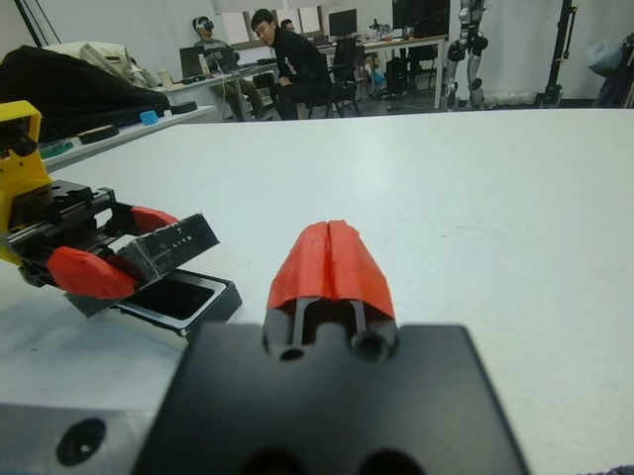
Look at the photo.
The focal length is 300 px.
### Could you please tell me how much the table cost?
The photo can't show how much the table cost.

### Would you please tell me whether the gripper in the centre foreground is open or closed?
It looks closed.

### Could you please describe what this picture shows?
A gripper with red fingertips is over a white table, while another red-tipped gripper on the left holds a dark rectangular piece above an open black box, with people and desks in the background.

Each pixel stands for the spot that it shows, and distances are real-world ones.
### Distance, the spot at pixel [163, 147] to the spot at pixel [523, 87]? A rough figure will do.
about 130 inches

